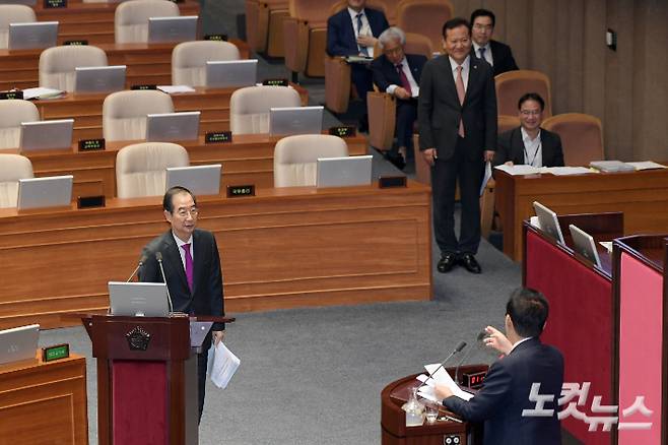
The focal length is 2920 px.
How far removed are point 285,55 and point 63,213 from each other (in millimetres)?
10267

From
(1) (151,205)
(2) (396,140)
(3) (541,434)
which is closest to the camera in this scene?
(3) (541,434)

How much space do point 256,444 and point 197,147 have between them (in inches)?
243

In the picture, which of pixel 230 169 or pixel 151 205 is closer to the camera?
pixel 151 205

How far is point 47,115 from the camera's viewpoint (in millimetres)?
20578

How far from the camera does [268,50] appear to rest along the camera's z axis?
27.7m

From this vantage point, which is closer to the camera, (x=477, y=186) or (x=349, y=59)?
(x=477, y=186)

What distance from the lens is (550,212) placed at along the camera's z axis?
1286 centimetres

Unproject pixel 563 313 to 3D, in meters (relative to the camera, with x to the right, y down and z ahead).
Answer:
(0.99, 0.39, 12.60)

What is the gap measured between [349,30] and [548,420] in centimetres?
1432

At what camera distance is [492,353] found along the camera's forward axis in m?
15.5

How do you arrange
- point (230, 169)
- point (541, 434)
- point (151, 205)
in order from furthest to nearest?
point (230, 169)
point (151, 205)
point (541, 434)

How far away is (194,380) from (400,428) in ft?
4.04

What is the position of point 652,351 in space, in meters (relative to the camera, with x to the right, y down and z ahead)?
(1.15, 0.47, 10.58)

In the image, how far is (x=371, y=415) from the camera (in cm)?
1376

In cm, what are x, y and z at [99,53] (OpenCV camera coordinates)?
(-173, -125, 2162)

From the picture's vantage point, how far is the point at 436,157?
1766 cm

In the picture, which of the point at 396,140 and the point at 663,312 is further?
the point at 396,140

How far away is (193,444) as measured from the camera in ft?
36.5

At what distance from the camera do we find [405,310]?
55.5ft

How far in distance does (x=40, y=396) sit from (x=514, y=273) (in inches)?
271

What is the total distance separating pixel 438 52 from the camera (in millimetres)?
24453

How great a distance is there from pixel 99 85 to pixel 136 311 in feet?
33.4
